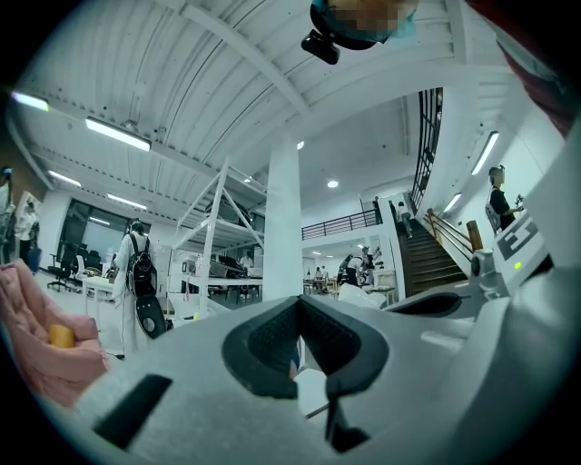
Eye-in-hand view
Prompt: Tell me which of the point at (205, 183) and the point at (397, 152) sits nearer to the lens.
Response: point at (205, 183)

Prompt: Compute the depth of the point at (185, 124) in camera coordinates. [metres] No need to be exact.
Response: 1.3

Prompt: Is the point at (214, 268) out past 3 m from the camera? (yes/no)
Response: no

Prompt: Depth-wise, the point at (271, 196) or the point at (213, 135): which comes first?
Response: point at (271, 196)

Prompt: Depth estimate for the point at (300, 272), please. [metres] No need to be exact.
Response: 1.1

